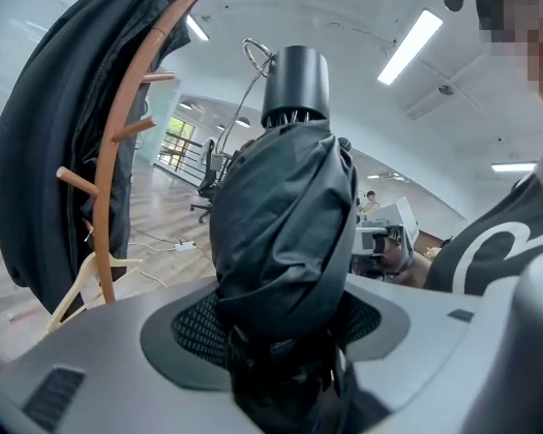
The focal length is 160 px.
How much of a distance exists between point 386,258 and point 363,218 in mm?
73

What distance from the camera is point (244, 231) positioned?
0.258ft

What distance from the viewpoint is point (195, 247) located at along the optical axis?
5.442ft

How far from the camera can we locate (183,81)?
277.1 cm

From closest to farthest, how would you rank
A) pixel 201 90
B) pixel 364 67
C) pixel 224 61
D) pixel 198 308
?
pixel 198 308 < pixel 364 67 < pixel 224 61 < pixel 201 90

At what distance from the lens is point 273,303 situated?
0.074 metres

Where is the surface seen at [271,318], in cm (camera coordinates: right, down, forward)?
(0.0, 5.4, 7.6)

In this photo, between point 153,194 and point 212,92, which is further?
point 212,92

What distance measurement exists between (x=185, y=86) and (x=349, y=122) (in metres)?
4.021

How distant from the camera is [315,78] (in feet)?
0.276

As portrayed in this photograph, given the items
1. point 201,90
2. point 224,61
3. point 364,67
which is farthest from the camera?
point 201,90

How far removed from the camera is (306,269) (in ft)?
0.237

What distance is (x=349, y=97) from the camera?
7.842ft

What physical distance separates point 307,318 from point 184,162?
434.0 cm

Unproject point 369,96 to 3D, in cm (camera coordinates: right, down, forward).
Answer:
(200.0, -238.6, 227.0)

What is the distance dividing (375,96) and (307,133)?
12.530ft

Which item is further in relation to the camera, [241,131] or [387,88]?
[241,131]

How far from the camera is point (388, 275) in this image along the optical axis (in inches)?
6.75

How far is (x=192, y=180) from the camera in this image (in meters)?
3.596

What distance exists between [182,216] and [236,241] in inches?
93.56

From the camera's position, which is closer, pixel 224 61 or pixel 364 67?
pixel 364 67

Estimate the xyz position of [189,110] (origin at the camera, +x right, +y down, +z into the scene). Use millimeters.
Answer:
(-2183, -2764, 3264)

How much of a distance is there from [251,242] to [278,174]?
0.121 ft
